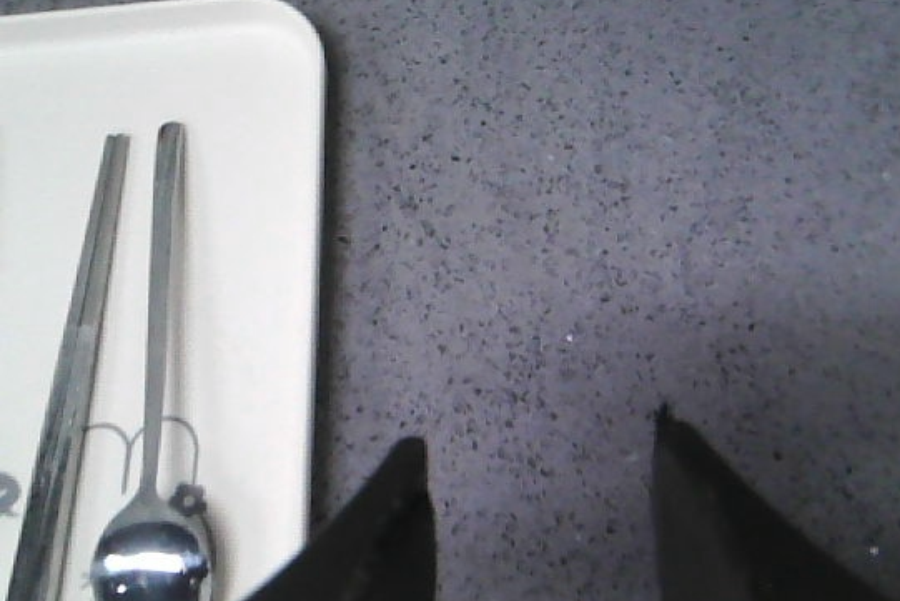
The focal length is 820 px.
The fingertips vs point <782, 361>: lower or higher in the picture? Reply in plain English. In the picture, the fingertips appear lower than point <782, 361>.
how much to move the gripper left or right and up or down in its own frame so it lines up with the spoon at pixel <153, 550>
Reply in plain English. Move the gripper 0.113 m left and 0.093 m down.
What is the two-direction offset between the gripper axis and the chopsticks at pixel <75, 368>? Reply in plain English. Shift 0.154 m left and 0.058 m down.
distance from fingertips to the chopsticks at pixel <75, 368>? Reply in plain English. 0.220 m, roughly.
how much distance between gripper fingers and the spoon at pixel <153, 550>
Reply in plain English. Estimated at 0.177 m.
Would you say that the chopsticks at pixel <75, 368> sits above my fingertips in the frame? Yes.
